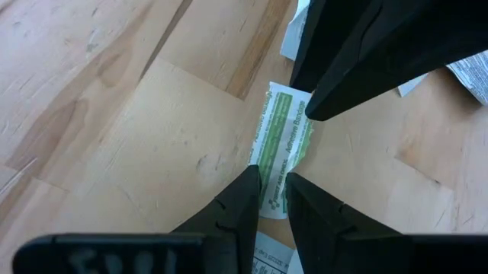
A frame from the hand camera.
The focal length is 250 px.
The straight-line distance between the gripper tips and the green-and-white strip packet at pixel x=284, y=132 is 1 in.
